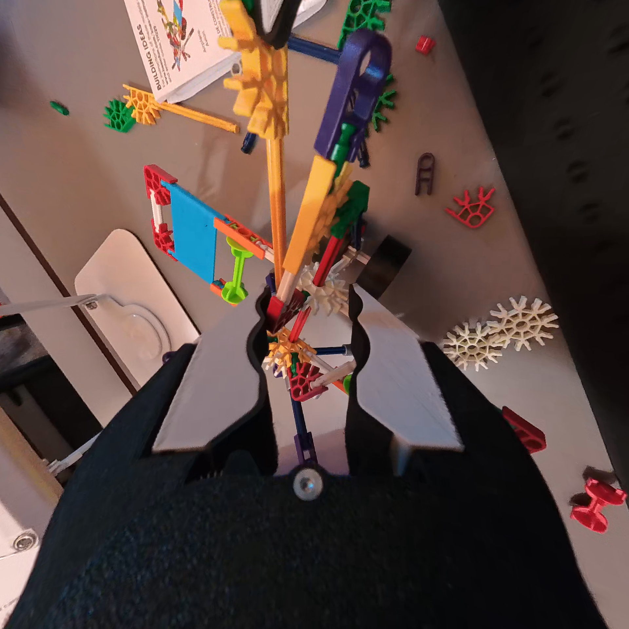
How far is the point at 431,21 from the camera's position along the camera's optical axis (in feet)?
0.475

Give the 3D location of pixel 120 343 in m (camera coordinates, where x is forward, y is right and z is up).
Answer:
(0.365, -0.269, -0.040)

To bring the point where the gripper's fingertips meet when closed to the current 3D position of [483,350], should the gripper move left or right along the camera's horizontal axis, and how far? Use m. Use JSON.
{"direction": "right", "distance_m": 0.122}

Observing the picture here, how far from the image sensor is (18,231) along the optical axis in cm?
36.7

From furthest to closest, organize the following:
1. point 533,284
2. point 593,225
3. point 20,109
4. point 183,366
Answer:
point 20,109 > point 533,284 > point 593,225 > point 183,366

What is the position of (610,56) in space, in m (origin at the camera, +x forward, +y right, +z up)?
(0.113, 0.126, 0.110)

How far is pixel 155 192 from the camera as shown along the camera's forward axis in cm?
17.2

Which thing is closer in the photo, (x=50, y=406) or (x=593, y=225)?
(x=593, y=225)

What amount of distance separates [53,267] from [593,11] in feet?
1.798

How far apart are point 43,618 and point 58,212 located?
16.77 inches

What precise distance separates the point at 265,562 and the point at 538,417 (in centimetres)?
23.8

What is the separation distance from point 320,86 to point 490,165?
0.120 m

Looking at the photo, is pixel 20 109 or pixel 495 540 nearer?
pixel 495 540

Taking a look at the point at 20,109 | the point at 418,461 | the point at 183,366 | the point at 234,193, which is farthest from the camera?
the point at 20,109

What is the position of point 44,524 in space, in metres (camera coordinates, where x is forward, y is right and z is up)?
(0.186, -0.190, -0.148)

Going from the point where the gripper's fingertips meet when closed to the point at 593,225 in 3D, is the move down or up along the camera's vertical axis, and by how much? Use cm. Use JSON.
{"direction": "up", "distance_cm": 3.0}

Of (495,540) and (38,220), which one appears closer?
(495,540)

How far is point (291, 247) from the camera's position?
0.103m

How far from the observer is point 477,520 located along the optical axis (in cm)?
4.6

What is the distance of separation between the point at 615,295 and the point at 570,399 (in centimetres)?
8.4

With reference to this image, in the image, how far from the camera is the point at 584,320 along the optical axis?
0.501 feet

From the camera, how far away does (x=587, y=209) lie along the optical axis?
0.134 meters

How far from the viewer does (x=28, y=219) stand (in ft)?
1.145

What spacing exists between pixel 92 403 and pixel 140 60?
0.518m

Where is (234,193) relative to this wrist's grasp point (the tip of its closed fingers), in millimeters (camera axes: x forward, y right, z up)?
(74, -69, 88)

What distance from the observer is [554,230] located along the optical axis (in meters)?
0.145

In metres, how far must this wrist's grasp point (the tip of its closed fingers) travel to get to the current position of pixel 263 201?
0.111
